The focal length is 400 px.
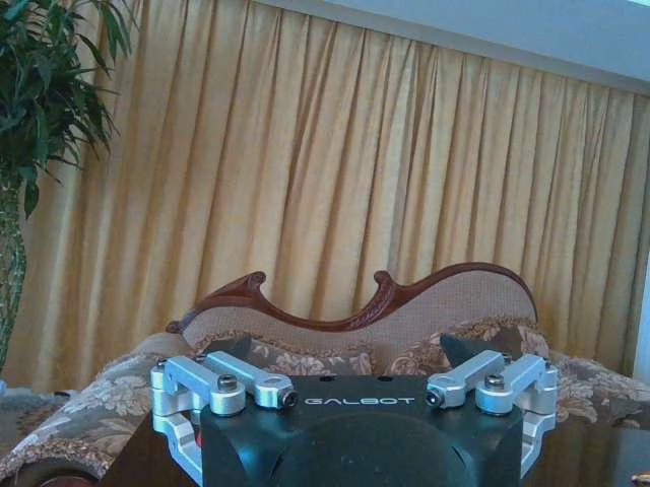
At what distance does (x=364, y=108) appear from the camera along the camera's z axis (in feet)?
7.691

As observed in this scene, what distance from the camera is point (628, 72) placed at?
2.266 metres

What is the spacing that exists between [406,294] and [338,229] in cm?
65.2

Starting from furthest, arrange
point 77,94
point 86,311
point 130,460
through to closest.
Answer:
point 86,311, point 77,94, point 130,460

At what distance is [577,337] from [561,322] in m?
0.234

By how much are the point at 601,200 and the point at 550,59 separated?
981 millimetres

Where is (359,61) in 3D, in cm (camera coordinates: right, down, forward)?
(19.1, -110.0, 233.5)

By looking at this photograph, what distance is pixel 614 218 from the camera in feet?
8.658

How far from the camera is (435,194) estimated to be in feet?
7.971

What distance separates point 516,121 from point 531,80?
28.5cm

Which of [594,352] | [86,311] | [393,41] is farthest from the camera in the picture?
[594,352]

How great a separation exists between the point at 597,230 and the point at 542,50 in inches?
48.67

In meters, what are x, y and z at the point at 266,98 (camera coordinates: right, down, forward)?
(-0.338, -0.849, 2.256)

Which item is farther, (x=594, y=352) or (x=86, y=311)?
(x=594, y=352)

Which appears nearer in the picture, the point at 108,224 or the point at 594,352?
the point at 108,224

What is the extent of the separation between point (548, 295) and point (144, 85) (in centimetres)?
271.6

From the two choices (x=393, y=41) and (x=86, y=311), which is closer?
(x=86, y=311)

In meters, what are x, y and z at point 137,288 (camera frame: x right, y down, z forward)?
(-1.029, 0.215, 2.175)

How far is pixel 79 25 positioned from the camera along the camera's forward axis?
199.0 cm

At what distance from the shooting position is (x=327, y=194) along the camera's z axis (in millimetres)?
2318

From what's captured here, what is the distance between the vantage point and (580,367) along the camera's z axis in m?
1.579

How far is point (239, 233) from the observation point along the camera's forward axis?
2.254 metres

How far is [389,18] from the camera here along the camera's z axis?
7.186 feet
